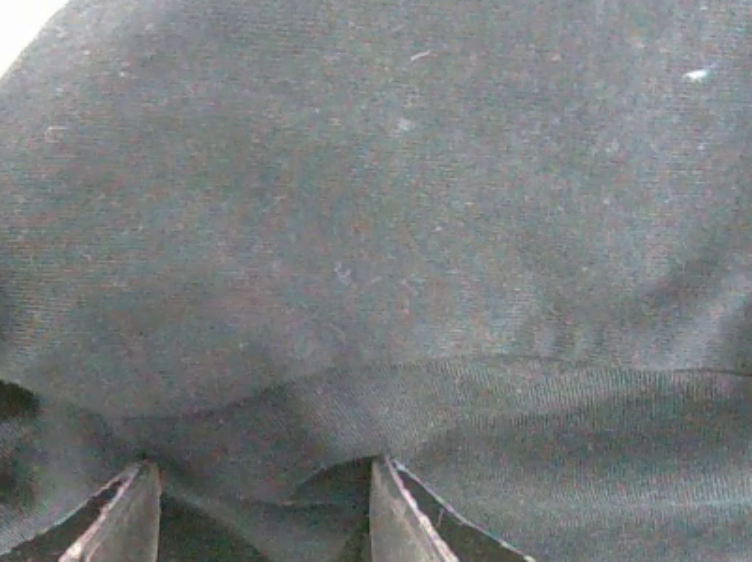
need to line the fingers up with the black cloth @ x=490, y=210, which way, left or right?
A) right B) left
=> A
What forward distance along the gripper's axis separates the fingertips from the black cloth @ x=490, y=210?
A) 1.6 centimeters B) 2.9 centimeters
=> A
